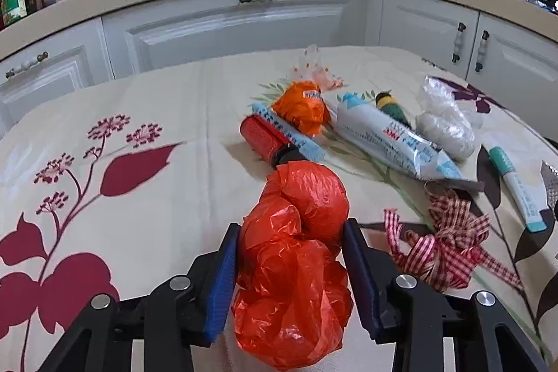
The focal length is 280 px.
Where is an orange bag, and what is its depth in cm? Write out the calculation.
Pixel: (301, 105)
Endpoints: (291, 124), (319, 91)
Size in the image = sqrt((319 - 291)^2 + (124 - 91)^2) = 43 px
Actual size: about 3.7 cm
Distance from the camera = focal length * actual size / size in the image = 280 * 3.7 / 43 = 24.1 cm
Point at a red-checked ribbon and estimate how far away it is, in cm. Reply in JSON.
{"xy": [444, 258], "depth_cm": 11.4}
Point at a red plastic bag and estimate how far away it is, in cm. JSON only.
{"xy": [291, 304], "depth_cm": 7.8}
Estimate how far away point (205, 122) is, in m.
0.264
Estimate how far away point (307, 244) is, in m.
0.095
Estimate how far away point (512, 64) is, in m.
0.509
